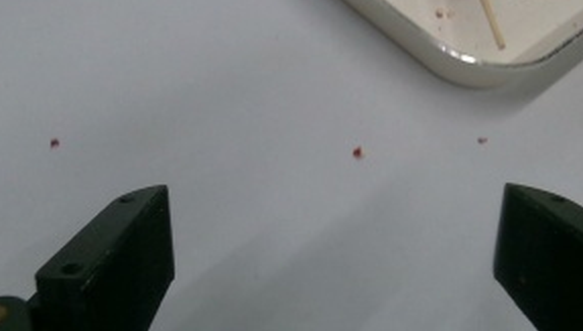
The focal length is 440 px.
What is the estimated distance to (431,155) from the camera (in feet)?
0.500

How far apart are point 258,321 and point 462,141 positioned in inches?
3.70

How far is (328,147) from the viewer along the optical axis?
0.151 m

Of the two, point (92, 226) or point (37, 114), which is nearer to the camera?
point (92, 226)

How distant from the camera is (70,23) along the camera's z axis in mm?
173

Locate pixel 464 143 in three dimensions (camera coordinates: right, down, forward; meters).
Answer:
(0.061, -0.008, 0.156)

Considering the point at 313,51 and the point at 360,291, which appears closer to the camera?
the point at 360,291

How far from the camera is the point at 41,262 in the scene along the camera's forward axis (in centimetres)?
12.2

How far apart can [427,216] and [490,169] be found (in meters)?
0.031

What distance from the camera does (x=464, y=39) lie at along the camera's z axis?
180 millimetres

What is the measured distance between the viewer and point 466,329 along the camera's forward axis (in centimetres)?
12.2

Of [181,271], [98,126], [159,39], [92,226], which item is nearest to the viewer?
[92,226]

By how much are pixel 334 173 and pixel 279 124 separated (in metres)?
0.027

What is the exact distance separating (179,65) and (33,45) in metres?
0.056

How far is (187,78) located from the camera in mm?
163

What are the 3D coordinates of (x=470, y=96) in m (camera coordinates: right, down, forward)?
(0.067, -0.026, 0.168)

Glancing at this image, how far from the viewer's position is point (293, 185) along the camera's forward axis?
0.142 meters

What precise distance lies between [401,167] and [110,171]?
0.313 feet

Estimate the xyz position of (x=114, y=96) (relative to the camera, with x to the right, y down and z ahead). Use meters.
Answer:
(-0.063, -0.024, 0.156)

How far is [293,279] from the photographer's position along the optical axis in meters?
0.126

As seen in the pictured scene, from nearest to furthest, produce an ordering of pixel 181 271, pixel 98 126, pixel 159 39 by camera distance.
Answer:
pixel 181 271
pixel 98 126
pixel 159 39

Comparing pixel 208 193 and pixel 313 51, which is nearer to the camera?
pixel 208 193

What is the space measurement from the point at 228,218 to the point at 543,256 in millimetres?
85
